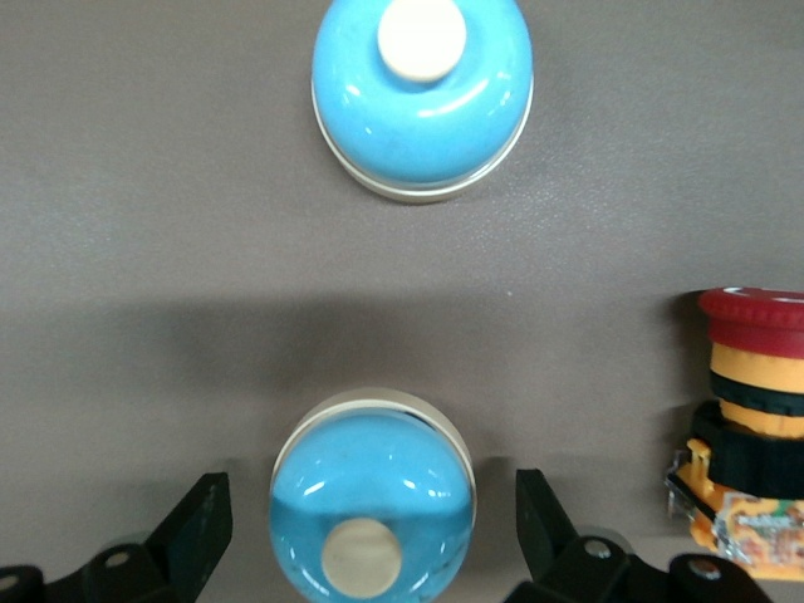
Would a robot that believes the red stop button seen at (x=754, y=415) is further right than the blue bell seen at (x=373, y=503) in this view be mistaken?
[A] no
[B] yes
[A] no

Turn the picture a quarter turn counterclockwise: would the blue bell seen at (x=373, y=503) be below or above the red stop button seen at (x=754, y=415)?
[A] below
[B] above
[A] below

